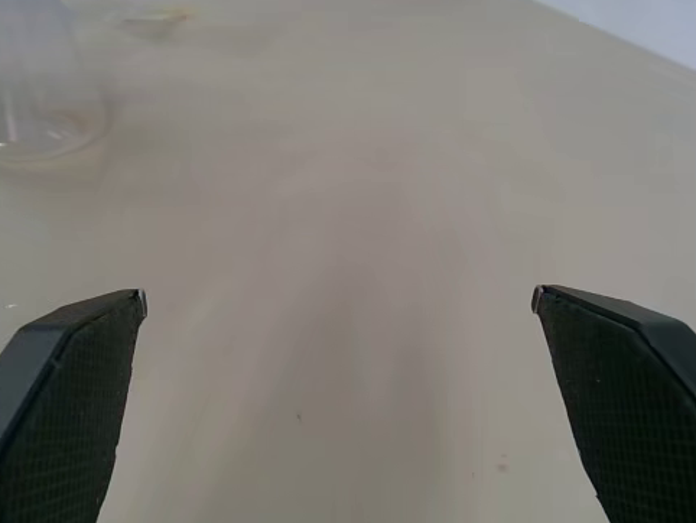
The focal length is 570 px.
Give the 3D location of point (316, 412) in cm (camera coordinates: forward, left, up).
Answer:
(21.1, 1.2, -5.6)

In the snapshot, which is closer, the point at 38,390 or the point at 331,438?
the point at 38,390

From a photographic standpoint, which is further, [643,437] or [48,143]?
[48,143]

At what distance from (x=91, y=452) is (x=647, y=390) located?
2.82 inches

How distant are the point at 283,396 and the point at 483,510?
0.263 feet

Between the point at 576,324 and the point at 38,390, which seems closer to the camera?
the point at 38,390

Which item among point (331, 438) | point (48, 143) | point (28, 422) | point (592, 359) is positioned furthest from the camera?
point (48, 143)

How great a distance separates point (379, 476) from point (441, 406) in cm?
4.1

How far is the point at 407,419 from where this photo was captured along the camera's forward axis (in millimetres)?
213

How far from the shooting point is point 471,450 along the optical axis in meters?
0.20

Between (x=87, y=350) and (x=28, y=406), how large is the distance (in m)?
0.01

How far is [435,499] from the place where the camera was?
0.616 ft

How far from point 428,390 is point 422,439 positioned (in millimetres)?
24

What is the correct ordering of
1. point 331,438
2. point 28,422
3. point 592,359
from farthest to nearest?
point 331,438 → point 592,359 → point 28,422

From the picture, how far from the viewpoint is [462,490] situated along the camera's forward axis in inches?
7.52

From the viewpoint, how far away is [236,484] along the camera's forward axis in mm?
180

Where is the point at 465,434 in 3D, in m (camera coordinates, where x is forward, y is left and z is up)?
(0.209, -0.043, -0.063)

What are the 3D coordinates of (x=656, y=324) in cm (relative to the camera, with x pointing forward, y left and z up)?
(7.6, -4.0, -0.8)

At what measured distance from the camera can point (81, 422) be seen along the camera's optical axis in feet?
0.23

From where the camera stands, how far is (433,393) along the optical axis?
22.5cm

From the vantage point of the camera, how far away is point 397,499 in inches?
7.34

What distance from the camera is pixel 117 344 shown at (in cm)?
8.6

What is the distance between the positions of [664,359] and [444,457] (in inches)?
5.64
